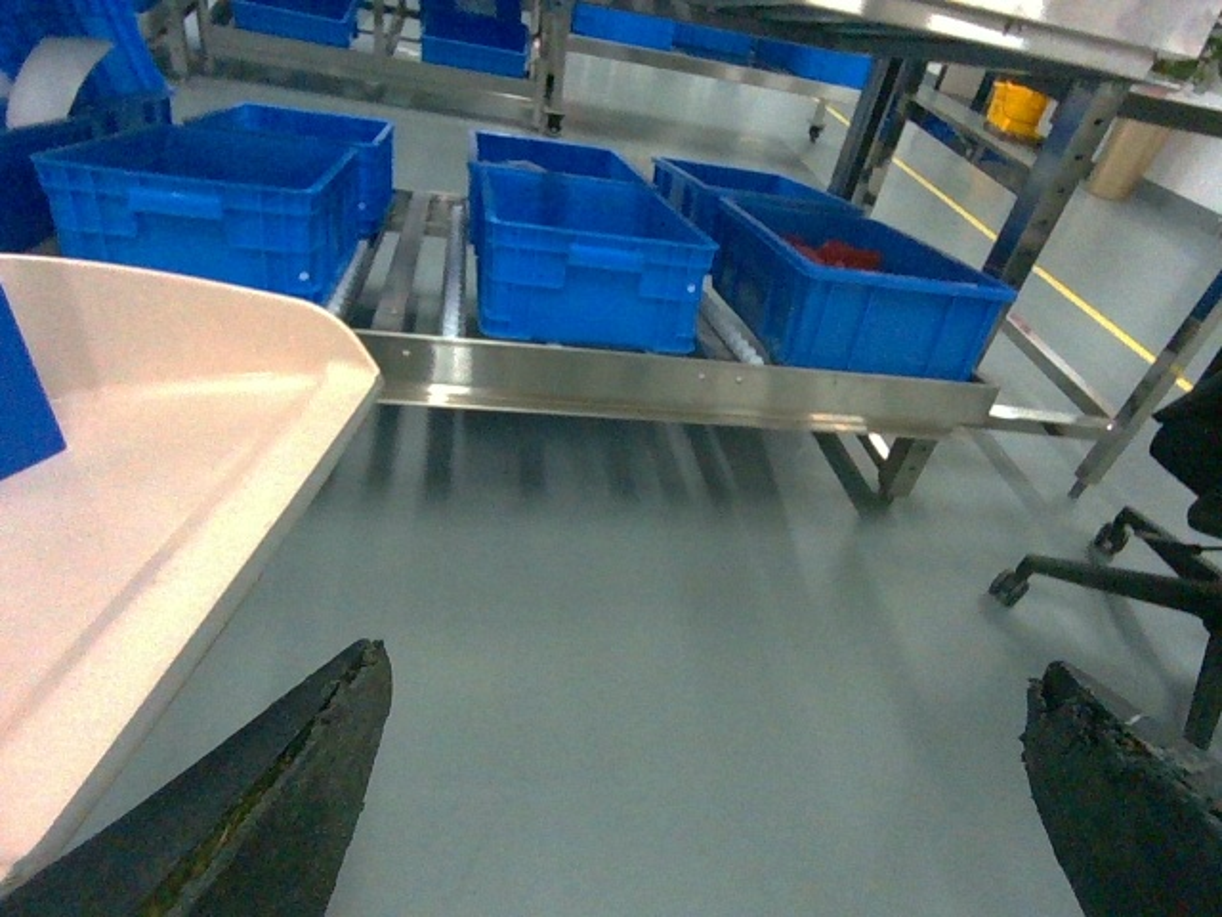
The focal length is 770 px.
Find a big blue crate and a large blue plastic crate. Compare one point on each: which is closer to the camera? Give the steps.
Big blue crate: at (587, 262), depth ≈ 110.8 cm
Large blue plastic crate: at (252, 209), depth ≈ 100.4 cm
Comparison: 100.4 < 110.8
Closer: large blue plastic crate
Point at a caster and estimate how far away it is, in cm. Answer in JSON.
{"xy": [1007, 587], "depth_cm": 140.3}
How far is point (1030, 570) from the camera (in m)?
1.43
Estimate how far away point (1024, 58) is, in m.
1.02
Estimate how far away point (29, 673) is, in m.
0.18
